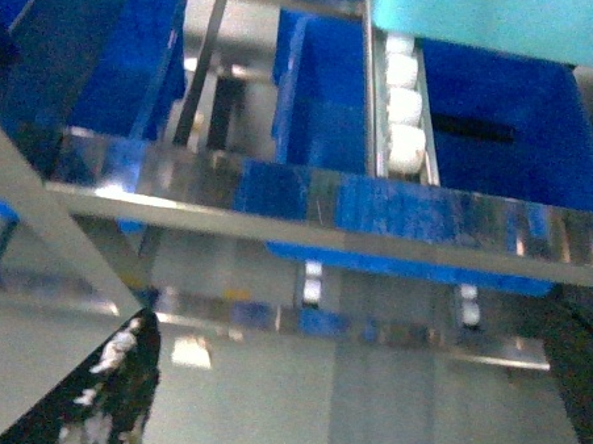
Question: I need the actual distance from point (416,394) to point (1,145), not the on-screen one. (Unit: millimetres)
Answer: 816 mm

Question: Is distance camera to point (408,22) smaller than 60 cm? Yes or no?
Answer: Yes

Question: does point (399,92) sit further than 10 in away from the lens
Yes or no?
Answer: Yes

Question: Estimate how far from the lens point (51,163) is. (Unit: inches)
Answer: 12.2 in

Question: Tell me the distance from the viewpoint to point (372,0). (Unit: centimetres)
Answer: 39.5 cm

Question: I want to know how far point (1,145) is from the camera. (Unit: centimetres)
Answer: 26.5 cm

